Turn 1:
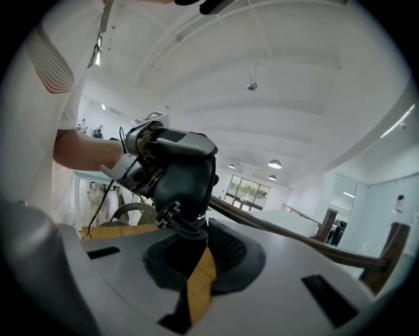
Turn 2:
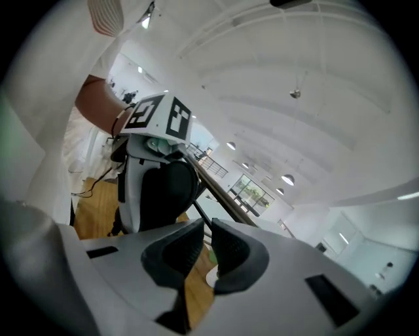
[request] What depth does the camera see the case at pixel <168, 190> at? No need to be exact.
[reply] Somewhere near 13 cm.
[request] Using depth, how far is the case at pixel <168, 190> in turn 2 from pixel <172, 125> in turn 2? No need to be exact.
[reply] Around 9 cm.
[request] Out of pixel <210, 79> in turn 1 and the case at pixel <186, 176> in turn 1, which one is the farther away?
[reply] I think pixel <210, 79> in turn 1.
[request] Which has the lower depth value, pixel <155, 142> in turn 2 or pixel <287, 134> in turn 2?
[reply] Pixel <155, 142> in turn 2, by the look of it.
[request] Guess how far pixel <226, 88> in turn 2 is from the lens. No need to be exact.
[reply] Roughly 307 cm.
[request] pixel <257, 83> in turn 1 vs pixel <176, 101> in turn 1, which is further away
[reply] Looks like pixel <176, 101> in turn 1.
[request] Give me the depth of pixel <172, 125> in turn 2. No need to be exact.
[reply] 12 cm, roughly.
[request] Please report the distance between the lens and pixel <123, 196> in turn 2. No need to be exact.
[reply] 9 cm.
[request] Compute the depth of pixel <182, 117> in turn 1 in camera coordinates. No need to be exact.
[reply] Somewhere near 452 cm.
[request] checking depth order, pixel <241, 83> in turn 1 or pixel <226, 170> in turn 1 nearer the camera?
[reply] That would be pixel <241, 83> in turn 1.
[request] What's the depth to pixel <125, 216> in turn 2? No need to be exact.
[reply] That's 9 cm.
